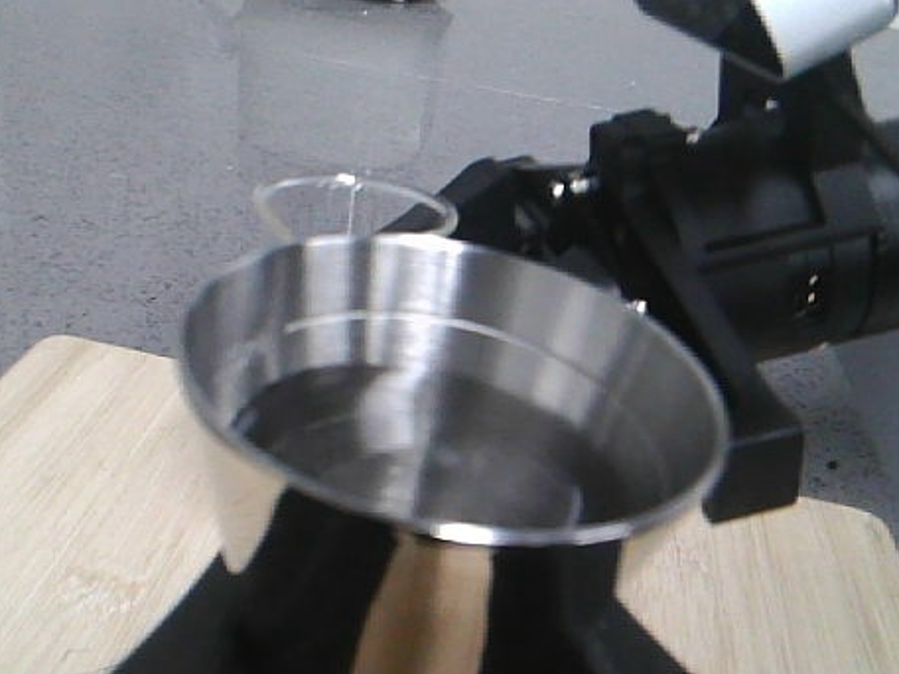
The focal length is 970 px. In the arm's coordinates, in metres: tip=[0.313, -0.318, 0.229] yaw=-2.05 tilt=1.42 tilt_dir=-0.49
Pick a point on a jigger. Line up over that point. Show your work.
Jigger: at (444, 420)
Spot straight below the gripper: (395, 597)
Offset right in the picture ≈ 0.004 m
Offset up in the picture ≈ 0.002 m
Picture right, in the arm's axes = (cos(yaw), sin(yaw)) = (cos(-2.05), sin(-2.05)) = (-0.461, -0.887)
Picture up, in the arm's axes = (-sin(yaw), cos(yaw)) = (0.887, -0.461)
Move = offset right × picture right + offset up × picture up = 0.004 × (-0.461, -0.887) + 0.002 × (0.887, -0.461) = (0.000, -0.004) m
Target = tip + move = (0.313, -0.318) + (0.000, -0.004) = (0.313, -0.322) m
Length of the move = √(0.000² + (-0.004)²) = 0.004 m
Lined up before moving (within 0.02 m)? 0.004 < 0.02, so yes
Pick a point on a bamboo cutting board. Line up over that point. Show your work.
Bamboo cutting board: at (46, 533)
Spot straight below the gripper: (395, 597)
Offset right in the picture ≈ -0.080 m
Offset up in the picture ≈ 0.107 m
Picture right, in the arm's axes = (cos(yaw), sin(yaw)) = (cos(-2.05), sin(-2.05)) = (-0.461, -0.887)
Picture up, in the arm's axes = (-sin(yaw), cos(yaw)) = (0.887, -0.461)
Move = offset right × picture right + offset up × picture up = -0.080 × (-0.461, -0.887) + 0.107 × (0.887, -0.461) = (0.132, 0.022) m
Target = tip + move = (0.313, -0.318) + (0.132, 0.022) = (0.445, -0.296) m
Length of the move = √(0.132² + 0.022²) = 0.134 m
Lined up before moving (within 0.02 m)? 0.134 ≥ 0.02, so no
